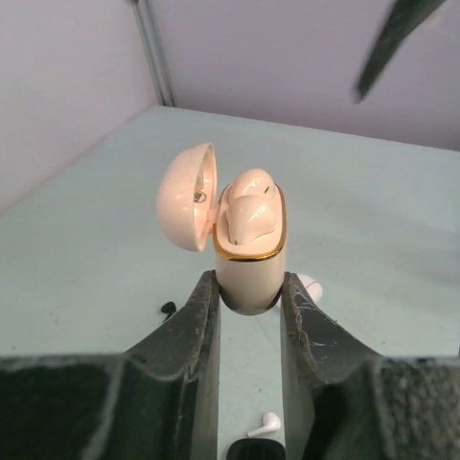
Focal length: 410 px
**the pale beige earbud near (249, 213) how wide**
The breadth of the pale beige earbud near (249, 213) is about 1.5 centimetres.

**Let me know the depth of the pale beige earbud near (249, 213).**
The distance between the lens and the pale beige earbud near (249, 213) is 12.4 centimetres.

